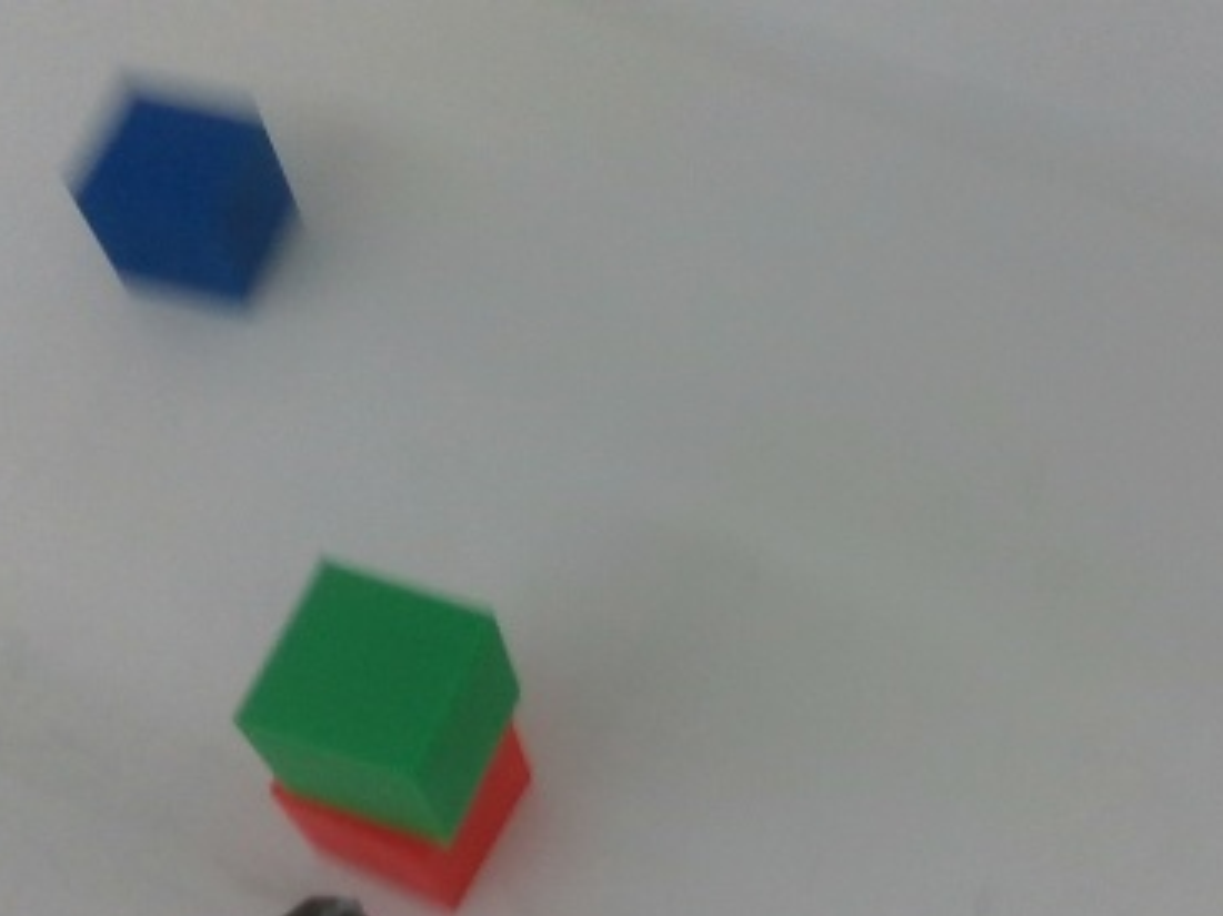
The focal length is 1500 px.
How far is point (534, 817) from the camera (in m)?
0.47
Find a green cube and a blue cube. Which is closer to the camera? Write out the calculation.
Green cube: at (374, 714), depth ≈ 38.1 cm
Blue cube: at (188, 204), depth ≈ 51.8 cm
Compare the depths: 38.1 < 51.8
Closer to the camera: green cube
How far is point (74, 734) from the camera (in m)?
0.49
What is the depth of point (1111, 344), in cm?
56.1
